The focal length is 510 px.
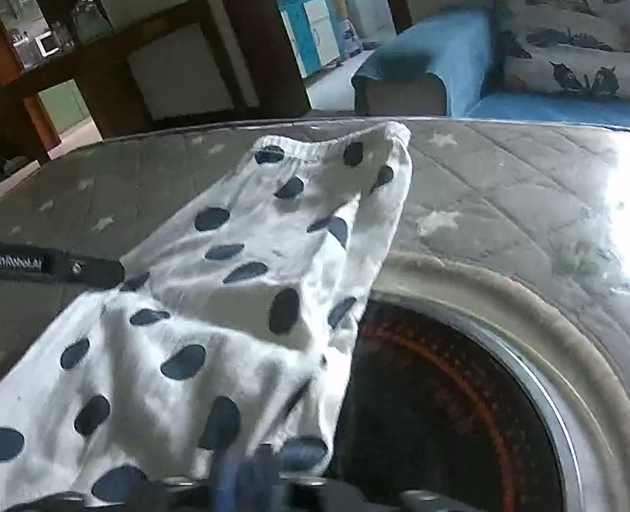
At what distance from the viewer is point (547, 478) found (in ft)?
0.498

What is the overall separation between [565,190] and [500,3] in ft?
4.730

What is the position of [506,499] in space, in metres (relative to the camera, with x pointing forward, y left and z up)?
(0.150, -0.067, -0.078)

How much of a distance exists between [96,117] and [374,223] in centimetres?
320.4

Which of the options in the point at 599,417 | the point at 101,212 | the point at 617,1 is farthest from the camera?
the point at 617,1

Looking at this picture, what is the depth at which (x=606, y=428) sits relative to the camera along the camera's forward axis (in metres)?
0.158

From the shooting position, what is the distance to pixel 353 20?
3.739 meters

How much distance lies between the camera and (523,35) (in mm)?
1348

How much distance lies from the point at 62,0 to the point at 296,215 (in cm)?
337.4

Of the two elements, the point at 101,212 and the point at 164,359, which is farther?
the point at 101,212

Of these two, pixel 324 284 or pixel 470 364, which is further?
pixel 324 284

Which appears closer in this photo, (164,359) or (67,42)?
(164,359)

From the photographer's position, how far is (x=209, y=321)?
241 millimetres

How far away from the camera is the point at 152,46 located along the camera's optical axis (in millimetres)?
2459

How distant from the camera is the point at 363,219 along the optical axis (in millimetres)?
277

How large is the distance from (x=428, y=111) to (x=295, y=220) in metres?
0.911

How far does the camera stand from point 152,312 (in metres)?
0.257

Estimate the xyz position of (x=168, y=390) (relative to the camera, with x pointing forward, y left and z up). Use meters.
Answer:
(0.201, 0.061, -0.055)

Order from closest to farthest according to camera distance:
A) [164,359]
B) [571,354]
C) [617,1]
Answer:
[571,354]
[164,359]
[617,1]

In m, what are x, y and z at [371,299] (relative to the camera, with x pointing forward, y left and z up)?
(0.250, -0.028, -0.021)

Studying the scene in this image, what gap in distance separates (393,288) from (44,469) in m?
0.188

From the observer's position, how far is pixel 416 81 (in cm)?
108.7

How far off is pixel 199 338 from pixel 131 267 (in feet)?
0.355
